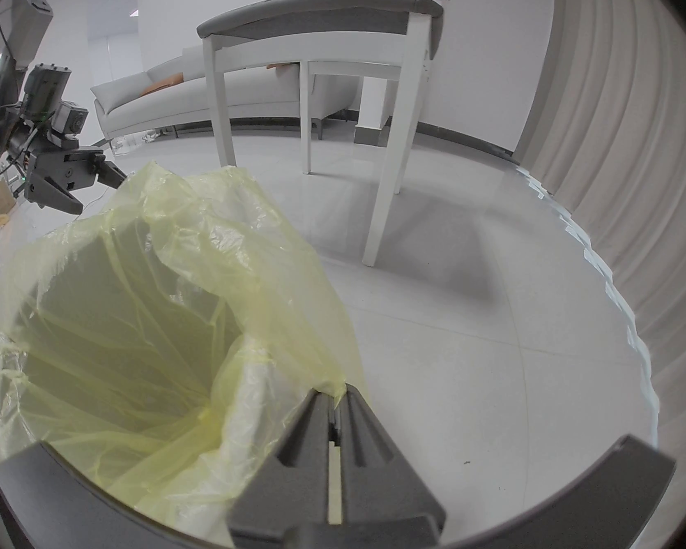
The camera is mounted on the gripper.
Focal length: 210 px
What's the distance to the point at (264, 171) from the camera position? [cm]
Around 73.1 centimeters.
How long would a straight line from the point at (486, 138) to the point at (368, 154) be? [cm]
It comes to 121.8 centimeters.
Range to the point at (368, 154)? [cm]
The camera is 94.2 centimeters from the point at (368, 154).
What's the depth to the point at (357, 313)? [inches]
It's roughly 14.3 inches from the lens.
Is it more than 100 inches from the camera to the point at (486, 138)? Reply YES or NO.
NO
